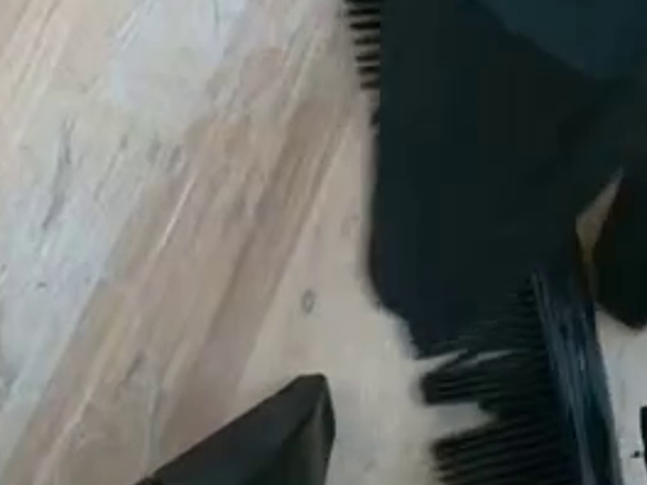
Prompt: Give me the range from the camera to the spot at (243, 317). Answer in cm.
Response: 10.6

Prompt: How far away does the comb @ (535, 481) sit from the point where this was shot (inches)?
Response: 4.2

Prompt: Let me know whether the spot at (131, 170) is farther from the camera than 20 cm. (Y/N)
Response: N

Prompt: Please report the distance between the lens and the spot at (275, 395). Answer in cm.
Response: 10.0

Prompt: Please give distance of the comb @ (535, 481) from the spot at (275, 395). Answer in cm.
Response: 3.9

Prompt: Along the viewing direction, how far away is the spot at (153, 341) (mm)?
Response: 103

